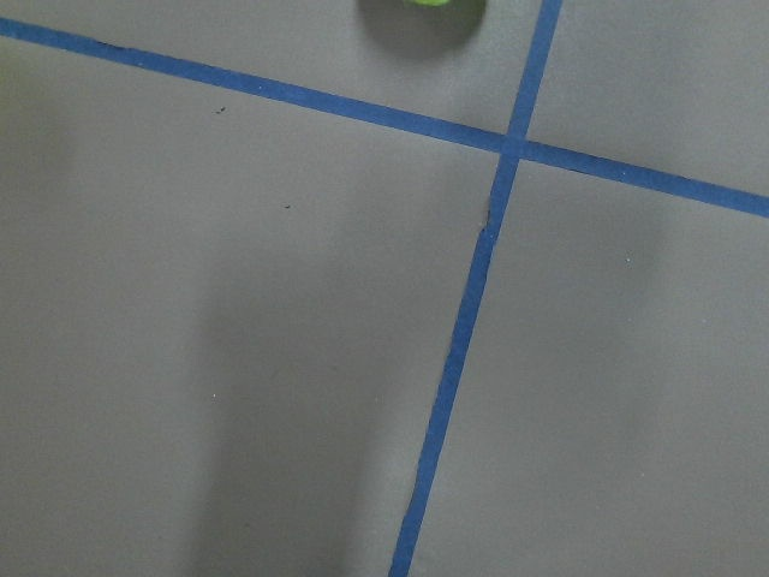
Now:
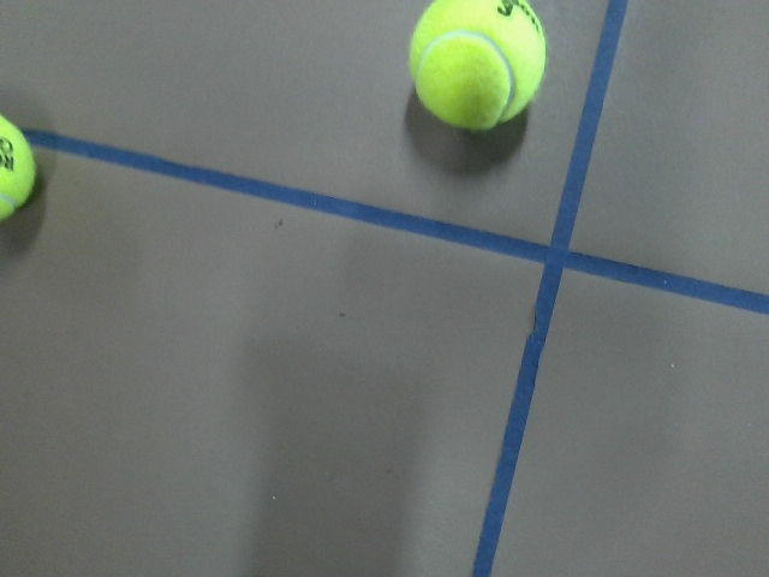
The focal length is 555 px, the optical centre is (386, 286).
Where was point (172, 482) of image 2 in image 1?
[109, 383]
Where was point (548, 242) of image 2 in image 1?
[505, 130]
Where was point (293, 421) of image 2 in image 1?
[236, 319]
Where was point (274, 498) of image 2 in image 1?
[216, 398]
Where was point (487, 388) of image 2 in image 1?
[438, 284]
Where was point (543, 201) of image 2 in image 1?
[501, 87]
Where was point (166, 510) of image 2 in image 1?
[104, 411]
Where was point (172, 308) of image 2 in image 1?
[108, 200]
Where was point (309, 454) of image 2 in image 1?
[253, 353]
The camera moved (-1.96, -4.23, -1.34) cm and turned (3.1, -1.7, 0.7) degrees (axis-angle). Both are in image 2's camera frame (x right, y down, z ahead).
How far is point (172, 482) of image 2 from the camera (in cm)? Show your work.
Match in image 1: (109, 383)
Lens distortion: small
Without the rotation = (109, 383) rotated by (-3.1, 1.7, -0.7) degrees = (128, 416)
Parallax in y = 416 - 482 = -66 px
Pixels from centre = 416 - 286 = 130 px
Depth = (focal length · move down - pixels from centre · move ahead) / parallax = (555 · (-4.23) - 130 · (-1.34)) / (-66) = (-2347.65 - (-174.2)) / (-66) = -2173.45 / (-66) = 32.9 cm
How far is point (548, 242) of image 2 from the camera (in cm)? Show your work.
Match in image 1: (505, 130)
Lens distortion: small
Without the rotation = (505, 130) rotated by (-3.1, 1.7, -0.7) degrees = (519, 159)
Parallax in y = 159 - 242 = -83 px
Pixels from centre = 159 - 286 = -127 px
Depth = (focal length · move down - pixels from centre · move ahead) / parallax = (555 · (-4.23) - (-127) · (-1.34)) / (-83) = (-2347.65 - 170.18) / (-83) = -2517.83 / (-83) = 30.3 cm
